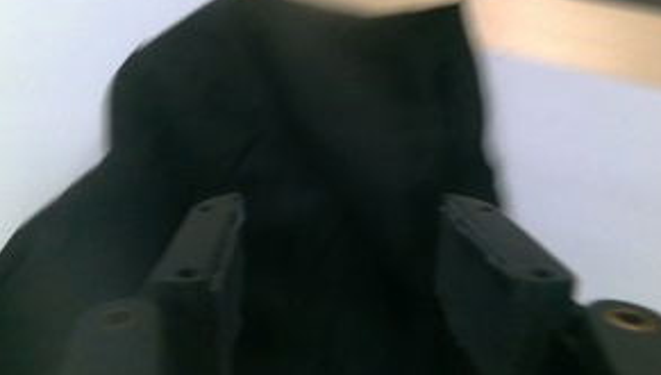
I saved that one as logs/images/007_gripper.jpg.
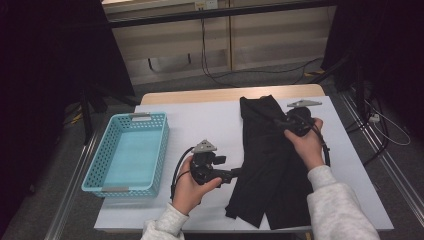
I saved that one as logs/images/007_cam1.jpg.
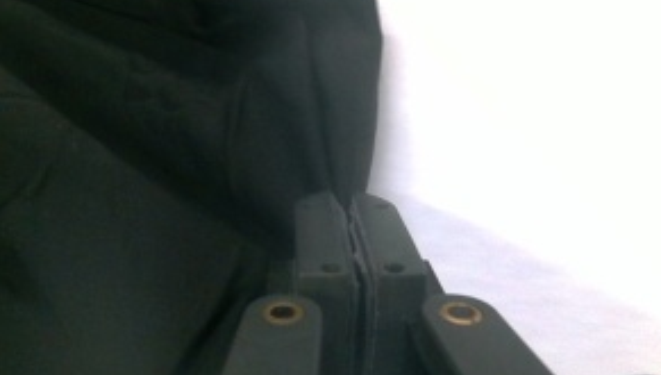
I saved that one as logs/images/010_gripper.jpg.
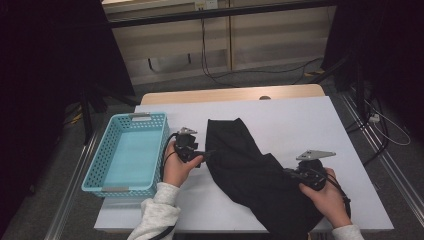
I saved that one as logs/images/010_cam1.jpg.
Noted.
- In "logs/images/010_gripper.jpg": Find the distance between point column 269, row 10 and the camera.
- about 140 millimetres
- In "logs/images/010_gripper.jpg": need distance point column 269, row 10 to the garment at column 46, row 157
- about 79 millimetres
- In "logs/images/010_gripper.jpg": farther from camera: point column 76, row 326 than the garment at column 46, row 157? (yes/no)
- no
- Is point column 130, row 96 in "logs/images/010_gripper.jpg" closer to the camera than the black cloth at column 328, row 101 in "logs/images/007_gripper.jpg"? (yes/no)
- yes
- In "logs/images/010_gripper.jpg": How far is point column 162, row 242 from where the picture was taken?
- about 128 millimetres
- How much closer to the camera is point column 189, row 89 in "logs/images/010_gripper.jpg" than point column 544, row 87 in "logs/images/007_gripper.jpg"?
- 108 millimetres
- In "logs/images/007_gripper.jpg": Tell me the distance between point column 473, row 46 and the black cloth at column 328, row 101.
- about 91 millimetres
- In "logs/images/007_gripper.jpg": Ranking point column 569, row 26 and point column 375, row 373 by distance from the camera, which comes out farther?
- point column 569, row 26
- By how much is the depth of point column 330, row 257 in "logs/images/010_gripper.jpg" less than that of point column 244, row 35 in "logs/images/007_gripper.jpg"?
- 172 millimetres
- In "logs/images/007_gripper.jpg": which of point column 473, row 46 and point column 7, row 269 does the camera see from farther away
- point column 473, row 46
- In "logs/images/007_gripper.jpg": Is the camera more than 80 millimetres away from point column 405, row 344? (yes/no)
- yes
